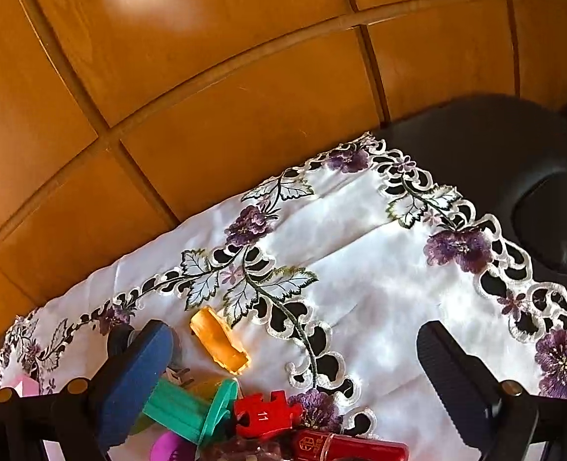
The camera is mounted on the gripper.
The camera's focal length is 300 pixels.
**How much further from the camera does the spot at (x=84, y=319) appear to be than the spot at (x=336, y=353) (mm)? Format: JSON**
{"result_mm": 133}

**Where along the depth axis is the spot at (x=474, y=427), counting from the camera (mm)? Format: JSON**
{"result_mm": 57}

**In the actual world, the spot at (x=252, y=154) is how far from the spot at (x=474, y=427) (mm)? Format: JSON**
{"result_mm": 426}

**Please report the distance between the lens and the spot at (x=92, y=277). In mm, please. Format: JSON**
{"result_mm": 413}

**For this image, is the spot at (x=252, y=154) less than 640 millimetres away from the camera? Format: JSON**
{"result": true}

